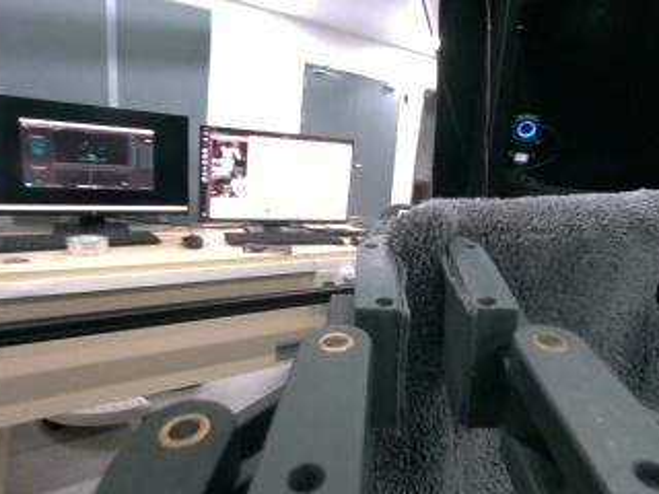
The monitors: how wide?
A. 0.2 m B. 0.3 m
B. 0.3 m
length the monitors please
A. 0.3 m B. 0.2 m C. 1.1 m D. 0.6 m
D. 0.6 m
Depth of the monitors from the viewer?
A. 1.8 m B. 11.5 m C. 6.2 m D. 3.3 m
A. 1.8 m
